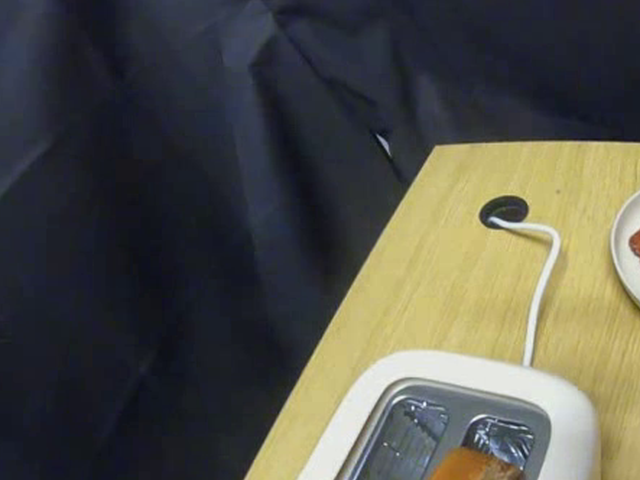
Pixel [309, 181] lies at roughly 88.4 cm from the camera.
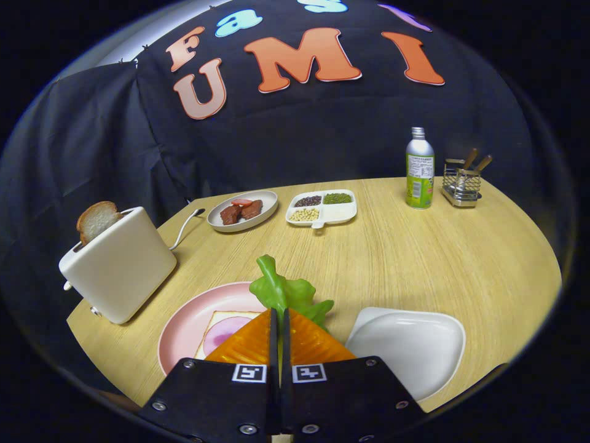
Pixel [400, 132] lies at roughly 53.5 cm from the camera.
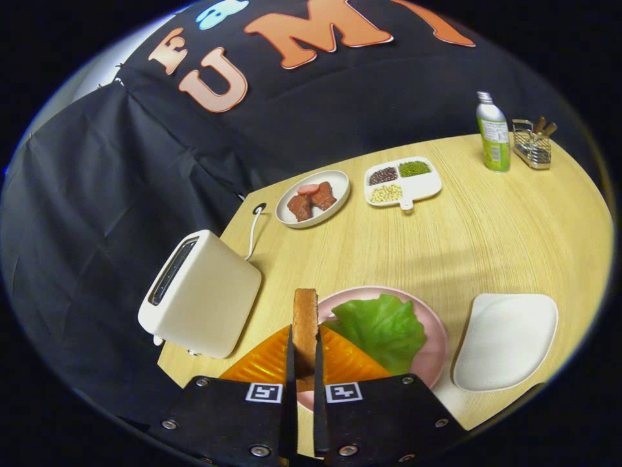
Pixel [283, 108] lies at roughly 61.5 cm from the camera.
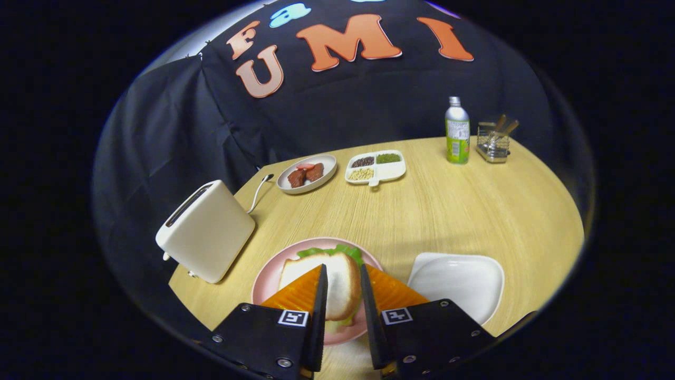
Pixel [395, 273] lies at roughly 22.6 cm from the camera.
